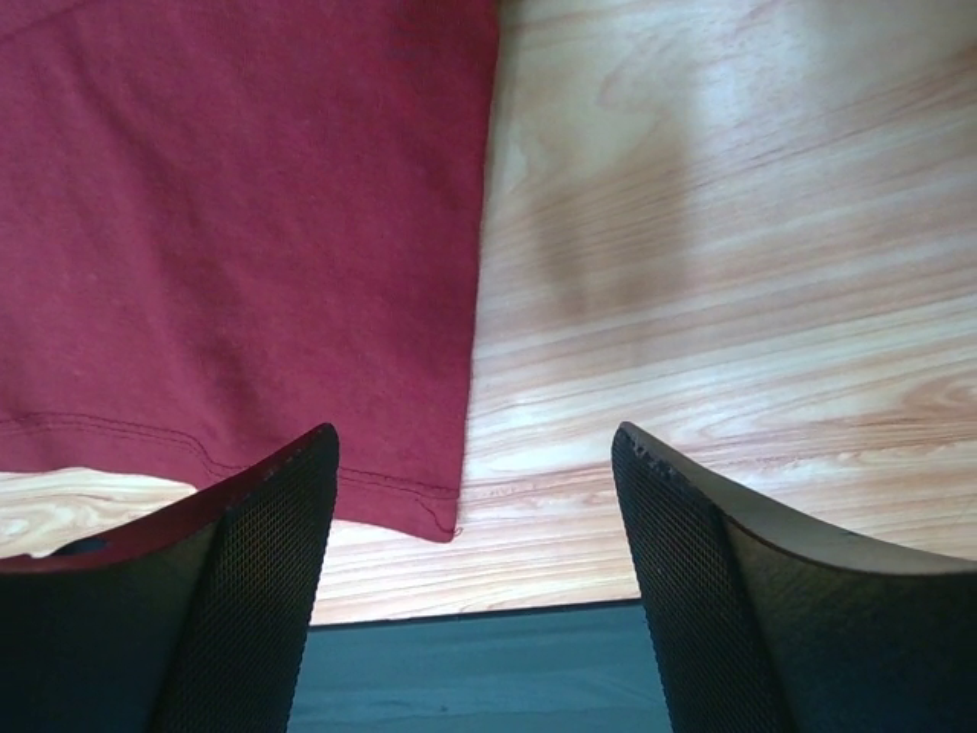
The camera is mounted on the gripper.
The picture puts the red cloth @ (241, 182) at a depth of 15.0 cm.
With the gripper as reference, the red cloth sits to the left.
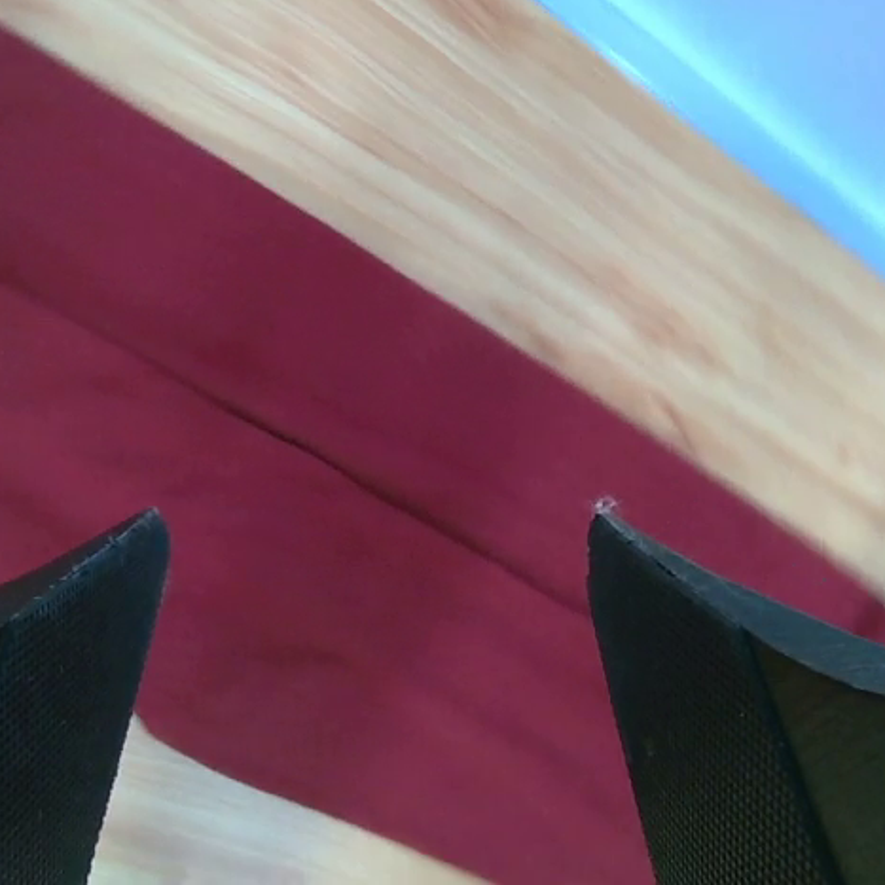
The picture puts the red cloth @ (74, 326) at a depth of 27.0 cm.
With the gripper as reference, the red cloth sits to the left.
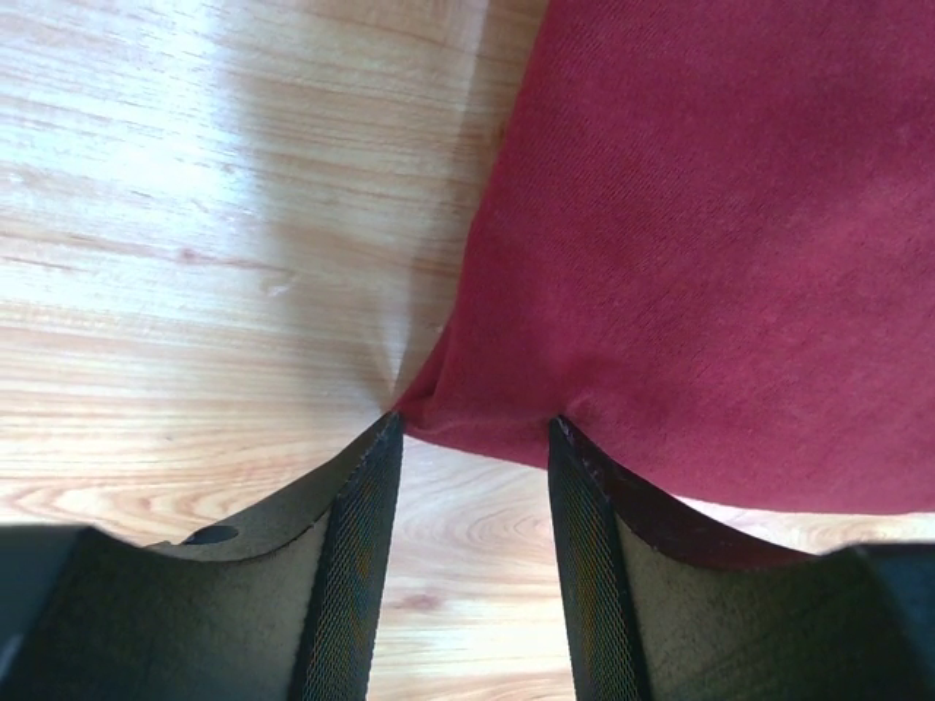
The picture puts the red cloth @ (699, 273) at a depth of 13.3 cm.
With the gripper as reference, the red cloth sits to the right.
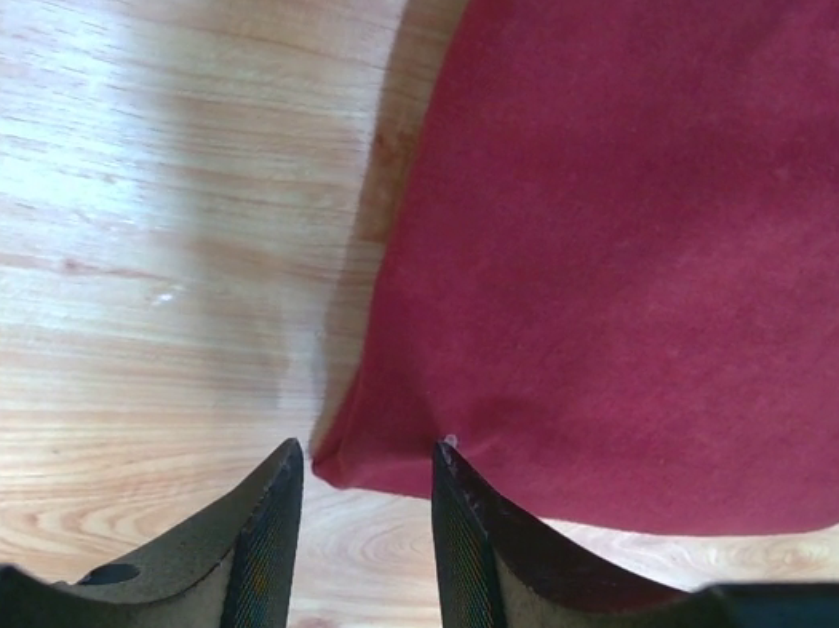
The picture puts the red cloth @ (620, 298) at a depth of 14.4 cm.
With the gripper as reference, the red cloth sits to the right.
